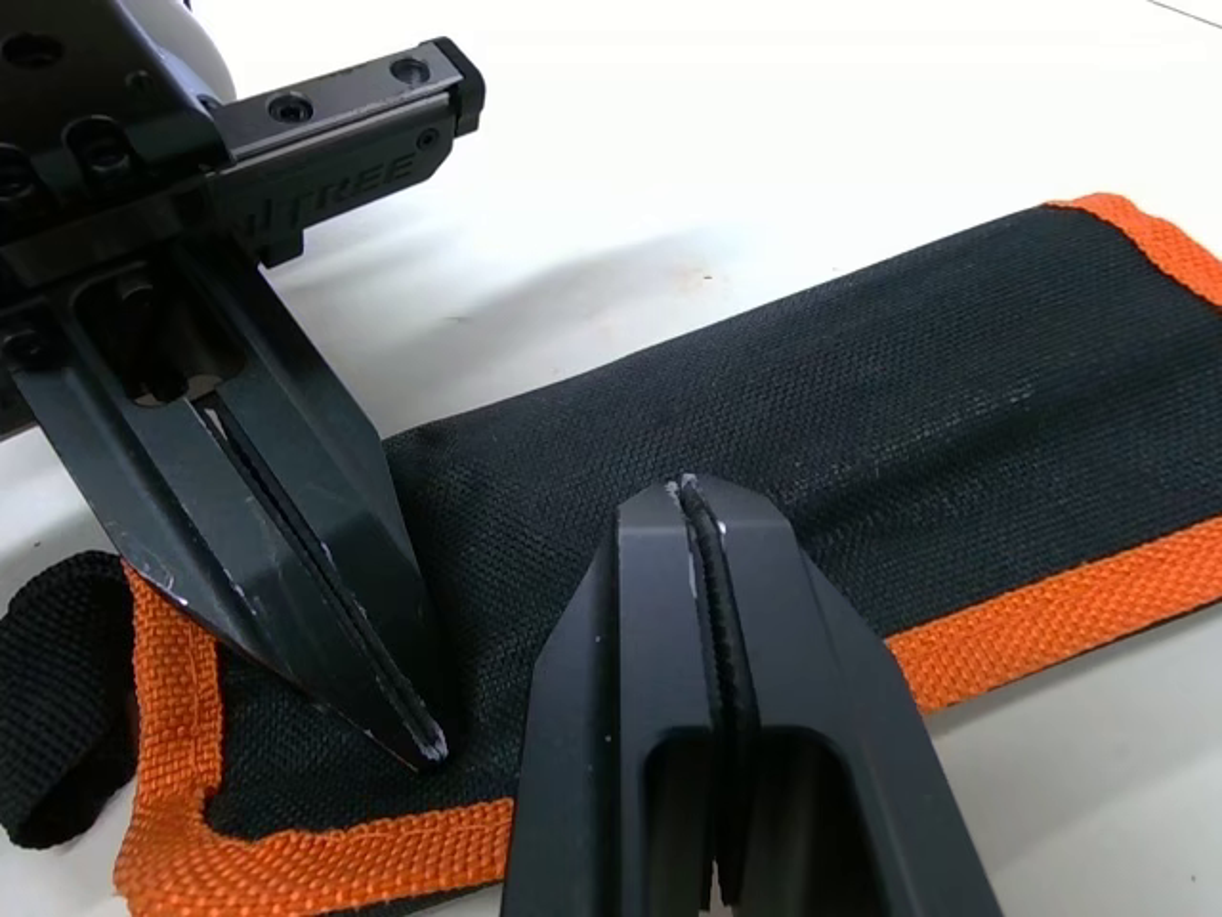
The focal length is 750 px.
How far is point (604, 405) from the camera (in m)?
0.127
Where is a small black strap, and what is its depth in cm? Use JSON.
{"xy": [58, 705], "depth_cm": 10.3}
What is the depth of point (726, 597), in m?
0.069
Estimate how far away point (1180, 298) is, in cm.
12.9
